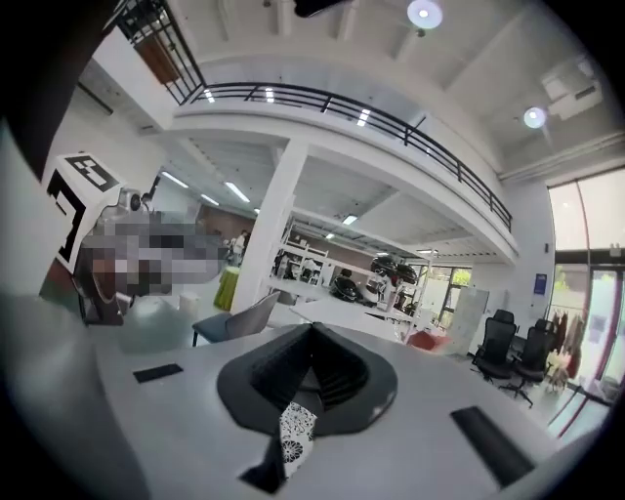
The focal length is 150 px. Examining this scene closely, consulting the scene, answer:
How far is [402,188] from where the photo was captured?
4.990 feet

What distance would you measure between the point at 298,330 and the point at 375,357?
5.5 cm

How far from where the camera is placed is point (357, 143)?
1.35 m

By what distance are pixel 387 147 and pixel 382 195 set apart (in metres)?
0.98

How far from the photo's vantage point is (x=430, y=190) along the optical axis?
4.407 ft

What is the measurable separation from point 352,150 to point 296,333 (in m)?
1.83

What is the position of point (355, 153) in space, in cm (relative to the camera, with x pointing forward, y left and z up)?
(145.6, -47.4, 107.3)

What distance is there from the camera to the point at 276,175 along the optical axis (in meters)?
1.18

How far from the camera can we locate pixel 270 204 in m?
1.18

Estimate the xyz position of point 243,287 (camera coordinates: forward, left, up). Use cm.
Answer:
(120.4, 61.9, -34.1)

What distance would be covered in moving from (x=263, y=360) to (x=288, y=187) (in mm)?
1283

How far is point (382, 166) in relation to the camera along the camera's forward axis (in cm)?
144.1

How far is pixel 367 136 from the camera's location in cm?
130.1

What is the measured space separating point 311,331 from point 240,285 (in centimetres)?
130.2

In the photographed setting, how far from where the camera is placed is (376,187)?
2101mm

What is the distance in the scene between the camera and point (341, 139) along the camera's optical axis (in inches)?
54.91

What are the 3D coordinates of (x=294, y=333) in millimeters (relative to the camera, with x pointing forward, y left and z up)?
(95, 14, -60)
